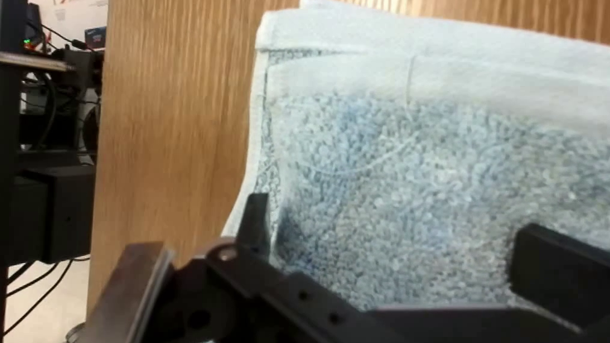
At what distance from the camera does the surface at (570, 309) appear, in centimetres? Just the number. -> 11.8
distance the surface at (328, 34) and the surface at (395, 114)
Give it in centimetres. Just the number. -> 3.8
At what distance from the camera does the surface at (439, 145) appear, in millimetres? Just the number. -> 140
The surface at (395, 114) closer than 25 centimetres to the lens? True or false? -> True.
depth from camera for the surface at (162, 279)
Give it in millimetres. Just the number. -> 105
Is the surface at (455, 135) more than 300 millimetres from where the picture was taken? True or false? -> False.
